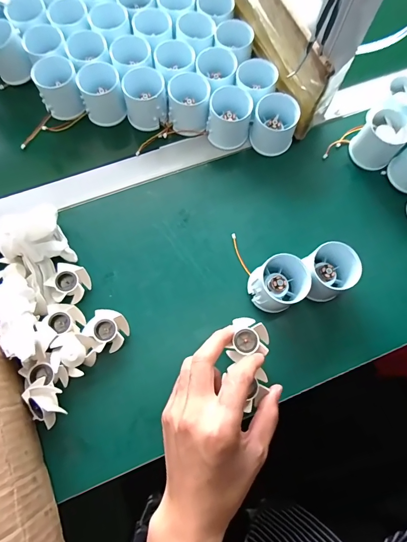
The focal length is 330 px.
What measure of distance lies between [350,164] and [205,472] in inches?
15.74

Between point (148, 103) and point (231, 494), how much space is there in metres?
0.425

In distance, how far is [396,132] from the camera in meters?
0.413

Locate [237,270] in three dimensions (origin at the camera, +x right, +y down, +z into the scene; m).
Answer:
(0.040, -0.001, 0.390)

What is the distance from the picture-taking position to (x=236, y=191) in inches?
16.74

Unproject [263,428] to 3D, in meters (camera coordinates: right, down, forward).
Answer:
(0.052, 0.136, 0.289)

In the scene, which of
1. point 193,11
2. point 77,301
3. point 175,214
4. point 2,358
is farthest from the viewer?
point 193,11

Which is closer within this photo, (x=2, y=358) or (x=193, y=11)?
(x=2, y=358)

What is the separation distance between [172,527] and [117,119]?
0.460m

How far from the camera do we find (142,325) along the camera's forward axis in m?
0.368

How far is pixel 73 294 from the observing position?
0.367 metres

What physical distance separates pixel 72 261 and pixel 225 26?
0.371 m

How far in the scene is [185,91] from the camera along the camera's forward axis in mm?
436

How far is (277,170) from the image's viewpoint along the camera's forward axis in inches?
17.20

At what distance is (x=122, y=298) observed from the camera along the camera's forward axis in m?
0.376

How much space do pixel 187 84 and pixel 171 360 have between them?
0.347 m

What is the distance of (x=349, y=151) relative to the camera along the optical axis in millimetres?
445

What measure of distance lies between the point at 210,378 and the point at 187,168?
0.271 m

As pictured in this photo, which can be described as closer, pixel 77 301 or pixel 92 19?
pixel 77 301

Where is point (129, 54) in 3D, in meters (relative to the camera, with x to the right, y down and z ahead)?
(-0.098, -0.290, 0.446)

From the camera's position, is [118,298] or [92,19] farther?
[92,19]

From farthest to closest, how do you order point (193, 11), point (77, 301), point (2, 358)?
point (193, 11) → point (77, 301) → point (2, 358)

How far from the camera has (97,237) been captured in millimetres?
400
